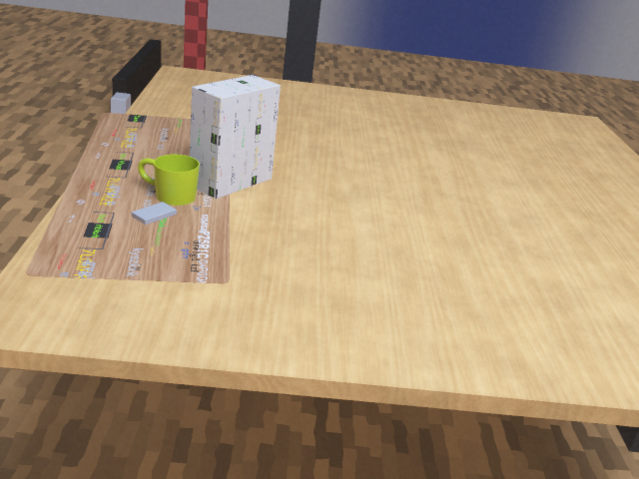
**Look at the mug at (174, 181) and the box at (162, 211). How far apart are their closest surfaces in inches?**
0.4

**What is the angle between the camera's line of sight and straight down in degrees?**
61

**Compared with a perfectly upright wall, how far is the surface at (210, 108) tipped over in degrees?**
0

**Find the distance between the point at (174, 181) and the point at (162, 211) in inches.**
2.1

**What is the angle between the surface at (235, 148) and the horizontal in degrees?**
90

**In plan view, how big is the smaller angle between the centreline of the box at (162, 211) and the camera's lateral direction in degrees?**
50

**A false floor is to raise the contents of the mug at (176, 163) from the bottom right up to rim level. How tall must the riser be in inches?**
2.3

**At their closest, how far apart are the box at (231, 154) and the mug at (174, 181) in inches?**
0.4

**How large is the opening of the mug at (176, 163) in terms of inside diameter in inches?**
2.7

